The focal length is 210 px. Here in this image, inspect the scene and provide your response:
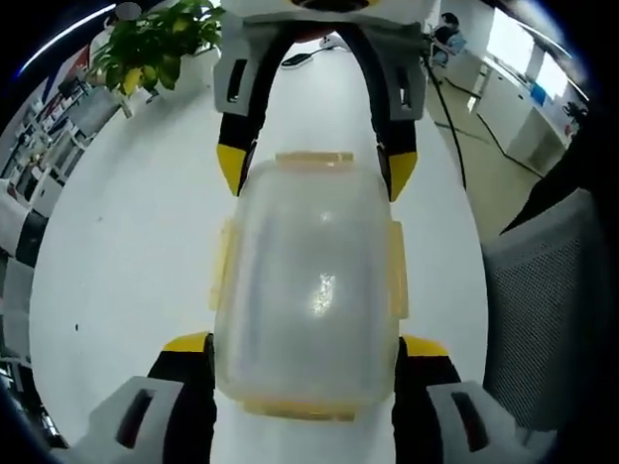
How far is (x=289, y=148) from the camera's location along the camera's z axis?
0.268 m

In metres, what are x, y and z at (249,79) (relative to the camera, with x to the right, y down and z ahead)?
(-0.031, -0.081, 0.087)

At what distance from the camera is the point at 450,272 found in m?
0.184

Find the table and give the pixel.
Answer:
[122, 253]

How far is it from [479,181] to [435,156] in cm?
160.9

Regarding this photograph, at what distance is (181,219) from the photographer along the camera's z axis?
8.95 inches

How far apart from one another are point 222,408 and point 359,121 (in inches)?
16.13

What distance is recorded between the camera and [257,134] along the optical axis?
0.402 ft

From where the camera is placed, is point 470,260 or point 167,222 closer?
point 470,260

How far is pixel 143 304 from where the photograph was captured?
180 mm

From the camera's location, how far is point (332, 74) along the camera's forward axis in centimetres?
38.4

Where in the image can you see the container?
(306, 283)

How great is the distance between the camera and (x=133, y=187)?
0.266 m

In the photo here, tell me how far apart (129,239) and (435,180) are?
1.428ft

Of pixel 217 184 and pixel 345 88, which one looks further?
pixel 345 88

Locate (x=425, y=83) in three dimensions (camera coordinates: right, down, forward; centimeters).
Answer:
(6.4, -8.3, 8.1)

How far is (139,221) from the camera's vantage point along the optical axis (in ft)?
0.764

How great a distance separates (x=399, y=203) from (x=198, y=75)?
50.0cm

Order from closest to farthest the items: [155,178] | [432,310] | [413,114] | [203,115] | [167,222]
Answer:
[413,114], [432,310], [167,222], [155,178], [203,115]
